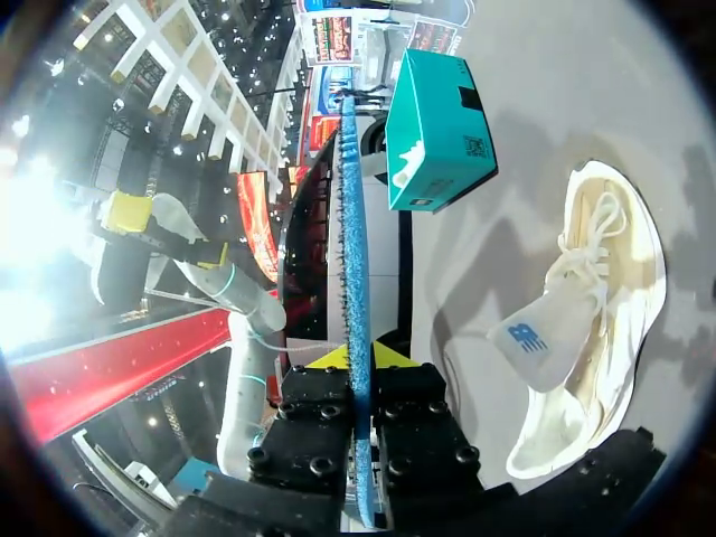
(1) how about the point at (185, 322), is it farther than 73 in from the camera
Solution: yes
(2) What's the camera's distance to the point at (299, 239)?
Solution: 2.651 m
